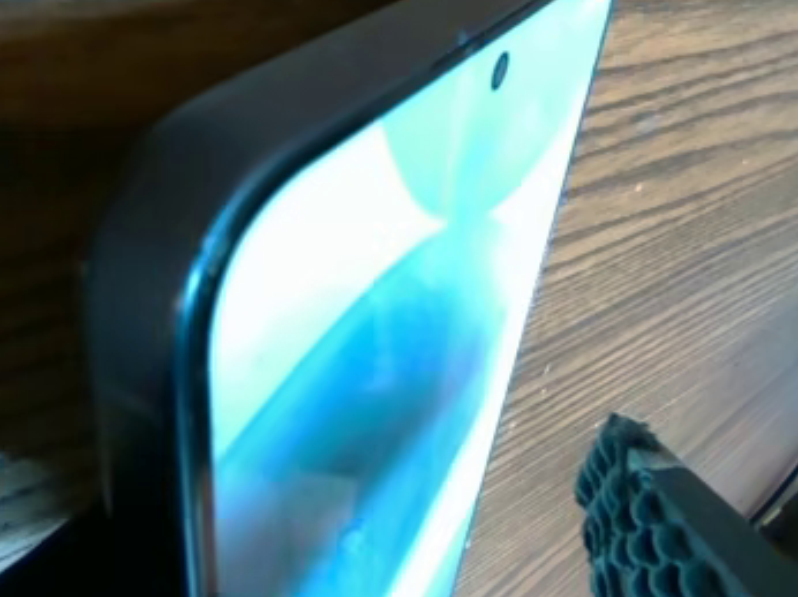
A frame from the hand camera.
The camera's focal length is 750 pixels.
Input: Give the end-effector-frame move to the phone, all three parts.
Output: left by 0.2in / up by 1.6in / back by 0.7in
